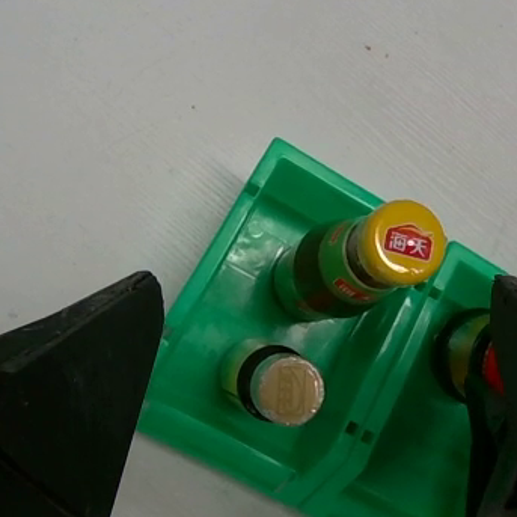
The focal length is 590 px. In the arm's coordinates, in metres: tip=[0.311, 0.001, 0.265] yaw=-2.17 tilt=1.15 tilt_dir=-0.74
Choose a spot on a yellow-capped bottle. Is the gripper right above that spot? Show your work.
Yellow-capped bottle: at (347, 264)
Going straight down, the gripper lands at: (220, 336)
Gap right in the image ≈ 0.035 m
Gap up in the image ≈ 0.023 m
Image right, in the arm's axes = (cos(yaw), sin(yaw)) = (cos(-2.17), sin(-2.17)) = (-0.564, -0.826)
Image up, in the arm's axes = (-sin(yaw), cos(yaw)) = (0.826, -0.564)
Move = gap right * image right + gap up * image up = 0.035 * (-0.564, -0.826) + 0.023 * (0.826, -0.564) = (-0.001, -0.042) m
Target = tip + move = (0.311, 0.001) + (-0.001, -0.042) = (0.310, -0.041) m
Length of the move = sqrt((-0.001)^2 + (-0.042)^2) = 0.042 m
Lined up (within 0.02 m)? 0.042 >= 0.02, so no
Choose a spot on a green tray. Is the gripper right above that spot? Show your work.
Green tray: at (401, 490)
Going straight down, the gripper lands at: (220, 336)
Gap right in the image ≈ 0.123 m
Gap up in the image ≈ -0.099 m
Image right, in the arm's axes = (cos(yaw), sin(yaw)) = (cos(-2.17), sin(-2.17)) = (-0.564, -0.826)
Image up, in the arm's axes = (-sin(yaw), cos(yaw)) = (0.826, -0.564)
Move = gap right * image right + gap up * image up = 0.123 * (-0.564, -0.826) + (-0.099) * (0.826, -0.564) = (-0.151, -0.046) m
Target = tip + move = (0.311, 0.001) + (-0.151, -0.046) = (0.160, -0.045) m
Length of the move = sqrt((-0.151)^2 + (-0.046)^2) = 0.158 m
Lined up (within 0.02 m)? 0.158 >= 0.02, so no
